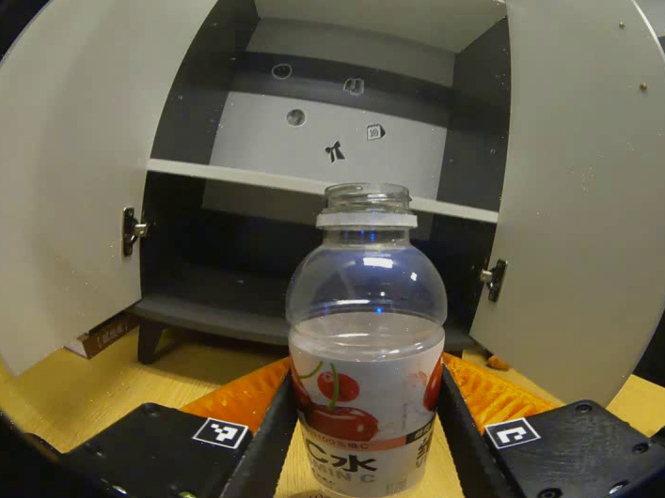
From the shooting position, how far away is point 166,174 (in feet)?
1.171

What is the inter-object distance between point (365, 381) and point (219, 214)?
536 mm

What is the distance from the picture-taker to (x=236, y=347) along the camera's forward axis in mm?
489

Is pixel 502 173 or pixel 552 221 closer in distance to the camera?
pixel 552 221

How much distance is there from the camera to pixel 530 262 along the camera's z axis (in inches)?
10.98

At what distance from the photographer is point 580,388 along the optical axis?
0.172m

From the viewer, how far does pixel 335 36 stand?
499 millimetres

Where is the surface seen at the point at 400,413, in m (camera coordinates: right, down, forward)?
(0.022, 0.071, 0.097)

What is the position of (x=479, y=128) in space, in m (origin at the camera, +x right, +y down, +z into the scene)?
(0.235, -0.223, 0.419)

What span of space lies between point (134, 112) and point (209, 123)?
0.937 feet

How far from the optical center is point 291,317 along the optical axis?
11.6 cm

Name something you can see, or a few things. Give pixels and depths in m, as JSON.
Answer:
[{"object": "bottle", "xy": [367, 349], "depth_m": 0.096}, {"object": "cabinet", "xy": [343, 104], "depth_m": 0.551}]

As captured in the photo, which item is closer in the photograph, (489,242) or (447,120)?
(489,242)

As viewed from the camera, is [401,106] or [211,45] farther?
[401,106]

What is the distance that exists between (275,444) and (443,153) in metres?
0.621

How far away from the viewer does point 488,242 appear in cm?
37.0

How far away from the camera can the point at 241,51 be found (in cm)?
48.2

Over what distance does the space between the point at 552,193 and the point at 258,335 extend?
38.4 cm
